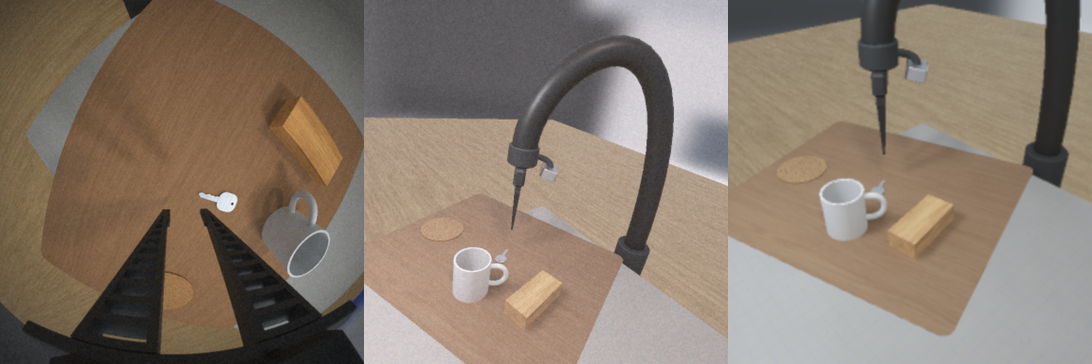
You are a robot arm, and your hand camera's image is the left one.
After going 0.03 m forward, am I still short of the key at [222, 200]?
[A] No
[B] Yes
B
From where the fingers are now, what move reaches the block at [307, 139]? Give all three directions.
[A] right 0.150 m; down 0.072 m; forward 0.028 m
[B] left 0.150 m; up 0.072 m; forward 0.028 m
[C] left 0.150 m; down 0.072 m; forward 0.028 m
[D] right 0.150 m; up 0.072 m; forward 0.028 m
D
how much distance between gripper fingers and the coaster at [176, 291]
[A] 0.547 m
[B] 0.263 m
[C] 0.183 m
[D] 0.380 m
C
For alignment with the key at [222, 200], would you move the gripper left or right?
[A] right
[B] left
A
